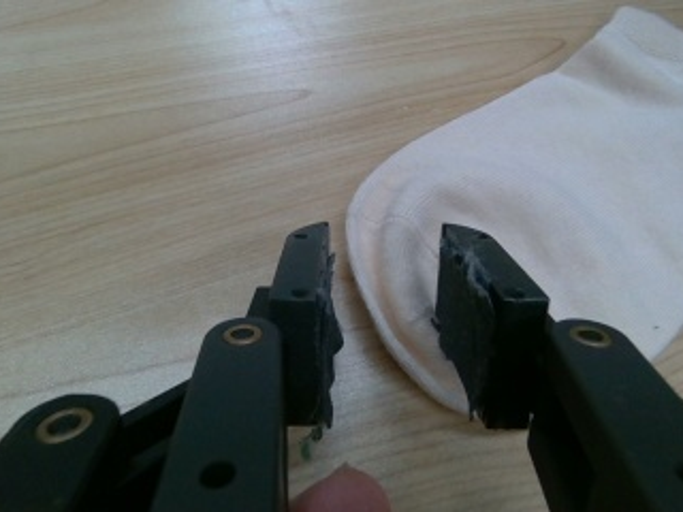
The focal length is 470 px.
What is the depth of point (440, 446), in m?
0.100
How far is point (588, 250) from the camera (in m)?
0.109
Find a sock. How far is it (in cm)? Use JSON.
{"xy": [617, 169], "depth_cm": 14.0}
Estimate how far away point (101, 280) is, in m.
0.109
